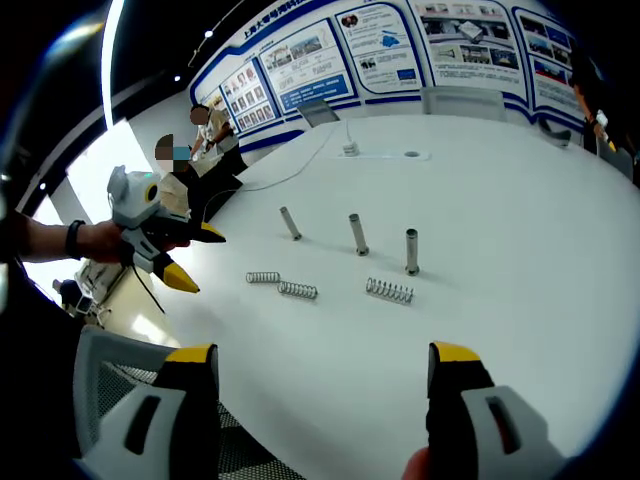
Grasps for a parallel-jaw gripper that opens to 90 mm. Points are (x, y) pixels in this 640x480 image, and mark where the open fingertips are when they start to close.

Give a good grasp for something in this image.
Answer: [[258, 288], [266, 269]]

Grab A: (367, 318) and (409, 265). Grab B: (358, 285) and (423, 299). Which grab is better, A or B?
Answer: B

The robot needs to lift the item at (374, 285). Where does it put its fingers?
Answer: [[363, 283], [419, 299]]

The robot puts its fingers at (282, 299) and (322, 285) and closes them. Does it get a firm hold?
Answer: No

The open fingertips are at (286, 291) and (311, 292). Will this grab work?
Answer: No

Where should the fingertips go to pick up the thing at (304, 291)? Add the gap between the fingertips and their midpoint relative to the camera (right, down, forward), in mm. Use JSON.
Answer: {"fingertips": [[292, 303], [303, 280]], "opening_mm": 35, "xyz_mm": [-31, 54, 252]}

